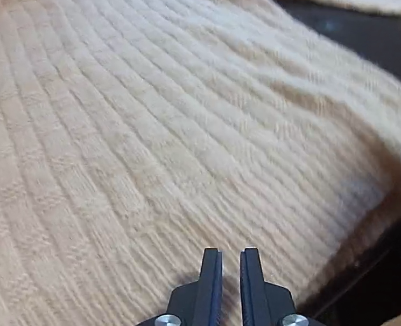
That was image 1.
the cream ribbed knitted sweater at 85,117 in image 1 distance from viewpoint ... 0.200 m
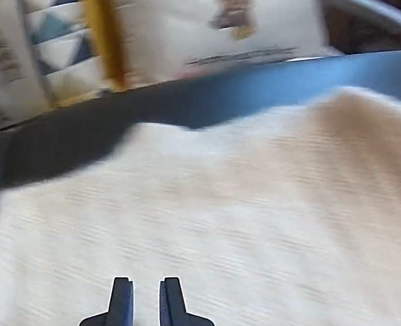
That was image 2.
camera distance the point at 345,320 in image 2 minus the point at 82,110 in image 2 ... -0.202 m
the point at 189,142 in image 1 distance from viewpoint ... 0.186 m
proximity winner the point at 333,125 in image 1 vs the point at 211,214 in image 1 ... the point at 211,214 in image 1
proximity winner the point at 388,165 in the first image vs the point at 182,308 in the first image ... the point at 182,308 in the first image
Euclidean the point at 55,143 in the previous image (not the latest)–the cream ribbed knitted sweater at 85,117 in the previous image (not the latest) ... 0.027 m
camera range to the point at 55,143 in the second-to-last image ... 0.185 m
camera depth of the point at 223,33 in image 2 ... 0.739 m
